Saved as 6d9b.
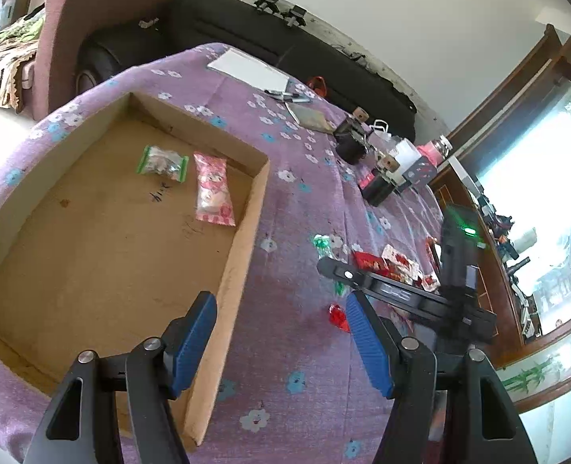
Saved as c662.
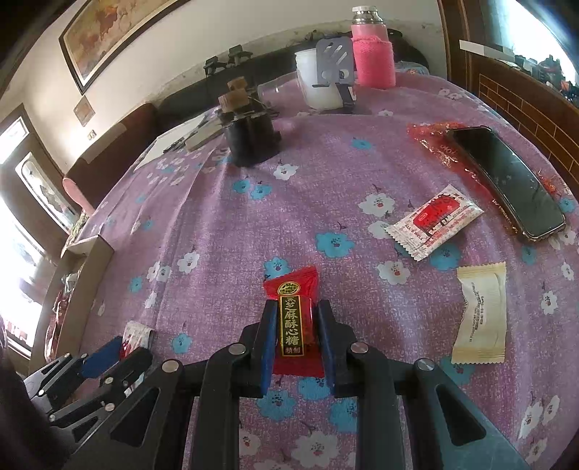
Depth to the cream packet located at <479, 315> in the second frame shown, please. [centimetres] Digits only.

8.6

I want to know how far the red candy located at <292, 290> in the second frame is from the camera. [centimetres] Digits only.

12.3

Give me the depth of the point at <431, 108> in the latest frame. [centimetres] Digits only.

23.0

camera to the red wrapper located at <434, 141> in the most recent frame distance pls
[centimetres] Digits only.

18.1

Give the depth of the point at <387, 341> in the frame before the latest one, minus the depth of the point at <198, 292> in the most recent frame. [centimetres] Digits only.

-8.9

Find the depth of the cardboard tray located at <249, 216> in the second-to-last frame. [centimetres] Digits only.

24.7

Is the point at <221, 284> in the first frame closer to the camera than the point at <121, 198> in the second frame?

Yes

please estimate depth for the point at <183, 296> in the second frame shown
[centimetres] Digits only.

16.6

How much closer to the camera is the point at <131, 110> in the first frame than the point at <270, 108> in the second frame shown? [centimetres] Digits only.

9.5

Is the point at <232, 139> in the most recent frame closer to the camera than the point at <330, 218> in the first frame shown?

Yes

